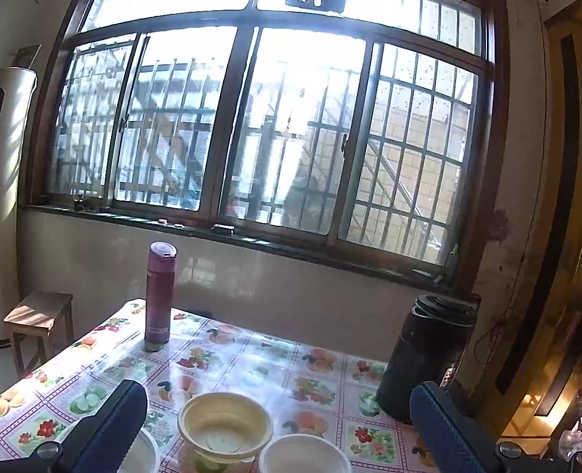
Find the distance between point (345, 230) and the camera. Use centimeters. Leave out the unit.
156.2
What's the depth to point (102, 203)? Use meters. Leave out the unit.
1.617
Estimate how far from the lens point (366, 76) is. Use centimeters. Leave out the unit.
139.7
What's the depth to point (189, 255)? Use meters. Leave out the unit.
1.488
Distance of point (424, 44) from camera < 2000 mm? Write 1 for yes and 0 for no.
1
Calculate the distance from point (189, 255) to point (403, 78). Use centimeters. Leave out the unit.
145.9
